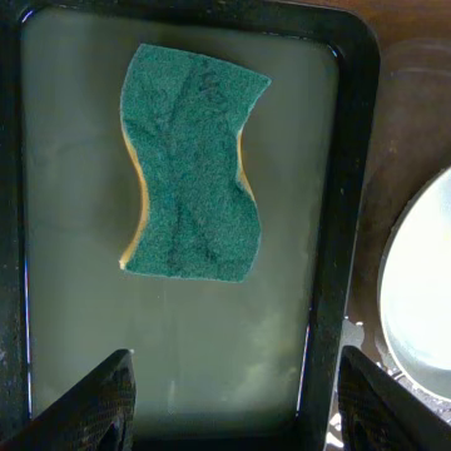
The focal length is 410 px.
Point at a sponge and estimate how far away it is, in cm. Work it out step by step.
Pixel: (189, 93)
Edges: (183, 277), (197, 54)
Size in pixels = √((197 − 183)² + (277 − 54)²) = 223 px
Physical size ≈ 11.4 cm
Depth = focal length × physical size / size in pixels = 410 × 11.4 / 223 = 21.0 cm
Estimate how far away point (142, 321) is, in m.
0.250
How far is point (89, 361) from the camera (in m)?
0.249
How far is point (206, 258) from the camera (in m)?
0.222
